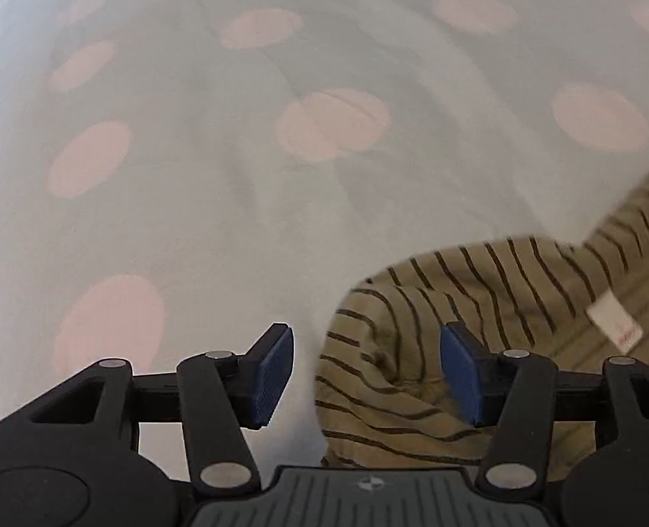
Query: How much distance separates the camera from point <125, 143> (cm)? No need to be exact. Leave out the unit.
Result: 30
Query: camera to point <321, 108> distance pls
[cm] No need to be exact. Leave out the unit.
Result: 29
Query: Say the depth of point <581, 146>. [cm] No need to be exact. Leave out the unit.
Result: 25
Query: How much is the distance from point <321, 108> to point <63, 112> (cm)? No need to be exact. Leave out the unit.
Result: 22
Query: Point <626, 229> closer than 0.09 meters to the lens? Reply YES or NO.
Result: NO
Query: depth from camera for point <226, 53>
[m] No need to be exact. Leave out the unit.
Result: 0.34
